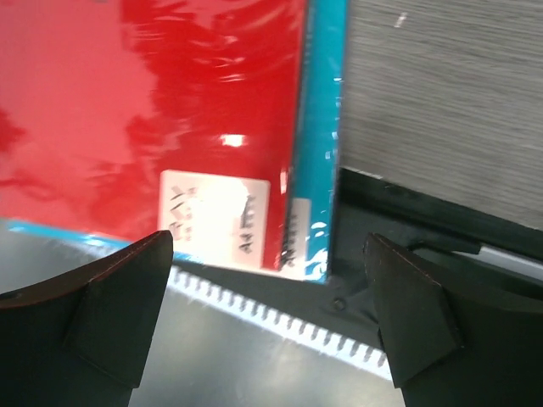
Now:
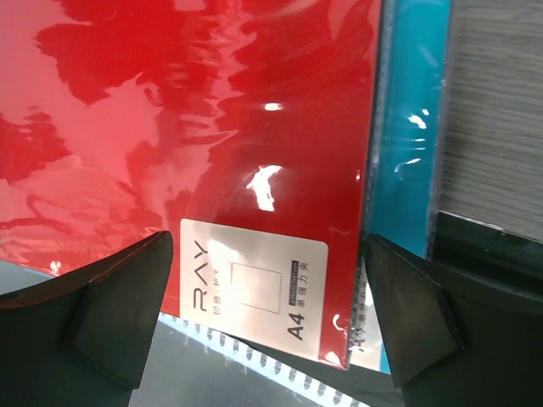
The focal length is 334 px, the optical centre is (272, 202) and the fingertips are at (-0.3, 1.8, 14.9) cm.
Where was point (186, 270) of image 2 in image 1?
[164, 209]
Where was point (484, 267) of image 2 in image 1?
[373, 207]
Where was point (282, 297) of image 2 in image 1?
[234, 223]
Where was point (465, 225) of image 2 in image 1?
[359, 178]
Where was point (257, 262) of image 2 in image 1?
[217, 199]
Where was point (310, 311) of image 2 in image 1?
[255, 231]
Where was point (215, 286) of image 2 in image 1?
[187, 219]
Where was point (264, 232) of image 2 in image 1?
[225, 176]
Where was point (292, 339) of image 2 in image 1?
[242, 254]
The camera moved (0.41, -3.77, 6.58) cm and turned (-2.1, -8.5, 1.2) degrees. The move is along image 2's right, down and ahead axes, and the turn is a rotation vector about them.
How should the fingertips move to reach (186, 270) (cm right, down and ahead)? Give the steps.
In image 1: (164, 209)
Lens distortion: small
With the camera's turn undone = (164, 209) rotated by (2.1, 8.5, -1.2) degrees = (217, 198)
Disparity in y = 198 - 270 = -72 px
Pixels from centre = 198 - 202 = -4 px
Depth = (focal length · move down - pixels from centre · move ahead) / disparity = (334 · (-3.77) - (-4) · 6.58) / (-72) = (-1259.18 - (-26.32)) / (-72) = -1232.86 / (-72) = 17.1 cm
Right of the camera = (x - centre x) · depth / focal length = (186 - 272) · 17.1 / 334 = -4.4 cm
Down from the camera = (y - centre y) · depth / focal length = (270 - 202) · 17.1 / 334 = 3.5 cm
Offset = (right, down, depth) - fingertips = (-4.4, 3.5, 17.1) - (-0.3, 1.8, 14.9) = (-4.1, 1.7, 2.2) cm
If I closed now, would that point be between the fingertips? no
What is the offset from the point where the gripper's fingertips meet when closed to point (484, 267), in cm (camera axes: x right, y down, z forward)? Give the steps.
In image 1: (373, 207)
Lens distortion: small
With the camera's turn undone = (373, 207) rotated by (2.1, 8.5, -1.2) degrees = (430, 192)
Disparity in y = 192 - 267 = -75 px
Pixels from centre = 192 - 202 = -10 px
Depth = (focal length · move down - pixels from centre · move ahead) / disparity = (334 · (-3.77) - (-10) · 6.58) / (-75) = (-1259.18 - (-65.8)) / (-75) = -1193.38 / (-75) = 15.9 cm
Right of the camera = (x - centre x) · depth / focal length = (484 - 272) · 15.9 / 334 = 10.1 cm
Down from the camera = (y - centre y) · depth / focal length = (267 - 202) · 15.9 / 334 = 3.1 cm
Offset = (right, down, depth) - fingertips = (10.1, 3.1, 15.9) - (-0.3, 1.8, 14.9) = (10.4, 1.3, 1.0) cm
If I closed now, would that point be between the fingertips? no
